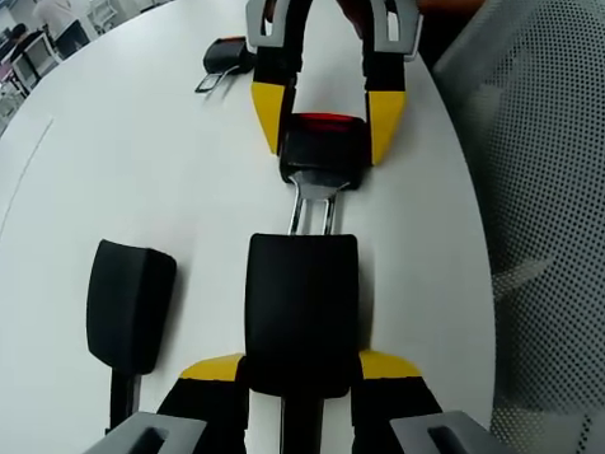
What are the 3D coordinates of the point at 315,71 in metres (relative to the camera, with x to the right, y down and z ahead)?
(0.012, -0.136, 0.209)

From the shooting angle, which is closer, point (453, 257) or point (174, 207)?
point (453, 257)

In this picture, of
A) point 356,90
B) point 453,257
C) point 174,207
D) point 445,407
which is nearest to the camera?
point 445,407

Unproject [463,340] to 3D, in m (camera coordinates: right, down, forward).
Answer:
(0.087, 0.061, 0.118)

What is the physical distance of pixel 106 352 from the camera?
0.110m

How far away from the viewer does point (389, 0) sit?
10.3cm

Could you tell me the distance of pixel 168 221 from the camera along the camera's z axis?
0.537 ft

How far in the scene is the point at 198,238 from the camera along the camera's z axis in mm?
157

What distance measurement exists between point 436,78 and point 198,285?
0.883 ft

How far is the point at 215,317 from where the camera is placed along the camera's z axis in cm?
13.7

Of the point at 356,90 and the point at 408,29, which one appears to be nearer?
the point at 408,29

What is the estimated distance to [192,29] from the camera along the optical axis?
291 millimetres

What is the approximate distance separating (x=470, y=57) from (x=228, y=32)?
27.9 cm

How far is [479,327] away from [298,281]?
0.107 m

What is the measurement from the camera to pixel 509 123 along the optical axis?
0.146 meters

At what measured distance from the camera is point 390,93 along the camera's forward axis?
130 mm

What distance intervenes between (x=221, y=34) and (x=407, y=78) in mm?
233

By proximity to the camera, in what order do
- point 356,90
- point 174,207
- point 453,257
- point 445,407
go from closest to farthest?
point 445,407 < point 453,257 < point 174,207 < point 356,90

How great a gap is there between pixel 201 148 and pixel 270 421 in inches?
7.28

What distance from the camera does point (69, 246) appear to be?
0.167m

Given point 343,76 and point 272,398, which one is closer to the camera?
point 272,398

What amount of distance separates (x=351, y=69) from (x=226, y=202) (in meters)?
0.160

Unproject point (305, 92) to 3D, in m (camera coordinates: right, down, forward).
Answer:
(0.003, -0.108, 0.199)
